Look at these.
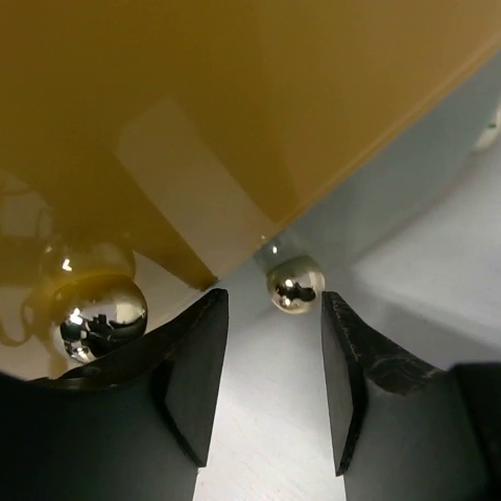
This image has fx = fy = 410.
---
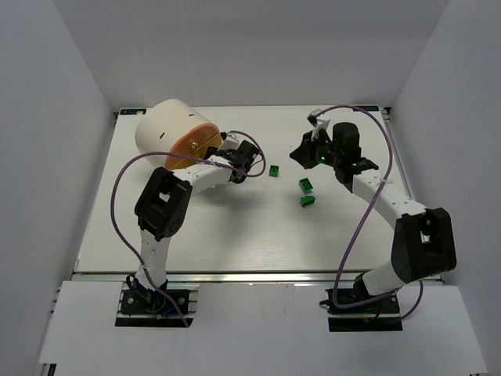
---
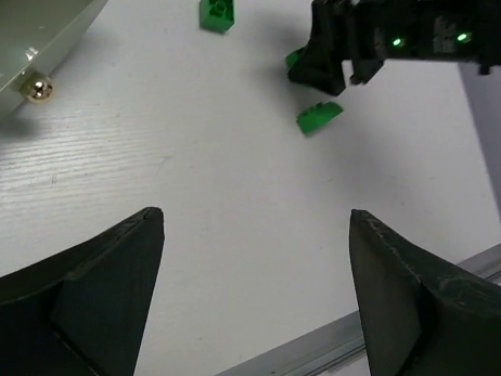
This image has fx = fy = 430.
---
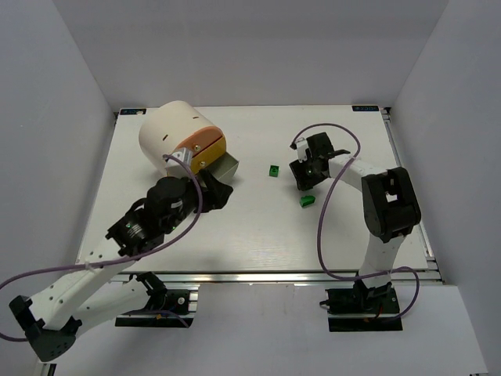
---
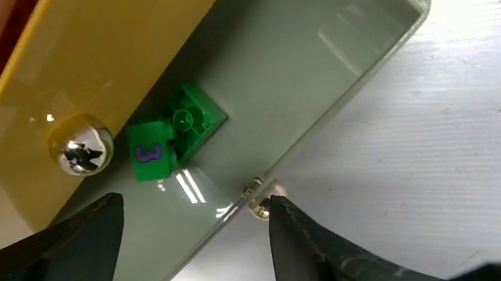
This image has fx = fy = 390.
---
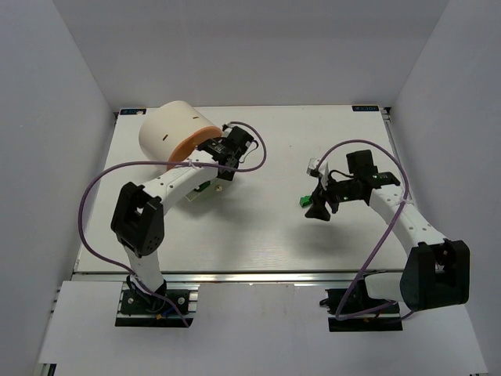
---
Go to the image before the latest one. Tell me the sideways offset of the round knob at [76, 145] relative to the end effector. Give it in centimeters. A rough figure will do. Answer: 4cm left
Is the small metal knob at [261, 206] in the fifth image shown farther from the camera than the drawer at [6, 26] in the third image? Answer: Nope
